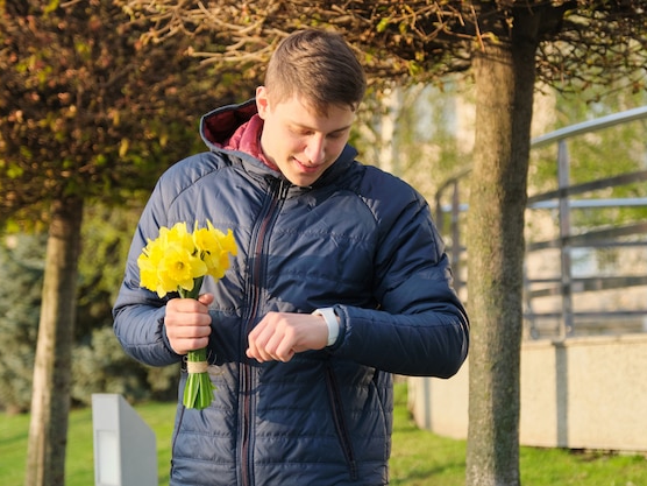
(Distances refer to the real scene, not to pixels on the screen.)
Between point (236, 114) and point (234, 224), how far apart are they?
419 millimetres

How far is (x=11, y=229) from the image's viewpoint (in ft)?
28.2

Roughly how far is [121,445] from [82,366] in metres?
12.1

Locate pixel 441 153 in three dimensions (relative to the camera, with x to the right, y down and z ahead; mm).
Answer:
(1891, -1435, 18246)

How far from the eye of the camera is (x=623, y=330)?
17.9m

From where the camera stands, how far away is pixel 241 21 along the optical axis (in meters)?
5.43

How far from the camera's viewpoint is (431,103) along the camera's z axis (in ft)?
62.7

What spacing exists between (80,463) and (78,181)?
418 centimetres

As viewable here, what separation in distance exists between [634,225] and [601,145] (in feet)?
26.7

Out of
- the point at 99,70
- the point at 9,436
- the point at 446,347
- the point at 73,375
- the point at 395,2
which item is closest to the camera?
the point at 446,347

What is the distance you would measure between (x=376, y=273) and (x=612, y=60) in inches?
148

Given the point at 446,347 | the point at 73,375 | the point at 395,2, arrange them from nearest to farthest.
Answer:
the point at 446,347 → the point at 395,2 → the point at 73,375

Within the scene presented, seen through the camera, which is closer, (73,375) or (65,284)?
(65,284)

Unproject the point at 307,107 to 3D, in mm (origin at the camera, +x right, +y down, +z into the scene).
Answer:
(-34, -291, 2451)

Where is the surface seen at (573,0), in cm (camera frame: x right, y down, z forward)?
(112, -109, 512)

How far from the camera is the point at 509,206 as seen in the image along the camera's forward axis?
18.5ft

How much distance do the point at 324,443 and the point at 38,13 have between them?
527cm

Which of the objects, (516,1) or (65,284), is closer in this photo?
(516,1)

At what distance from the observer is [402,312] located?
8.26 ft

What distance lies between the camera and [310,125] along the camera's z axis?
8.10 ft

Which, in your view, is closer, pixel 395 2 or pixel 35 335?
pixel 395 2

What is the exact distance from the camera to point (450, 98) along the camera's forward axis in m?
20.1

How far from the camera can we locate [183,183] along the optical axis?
2.75 m
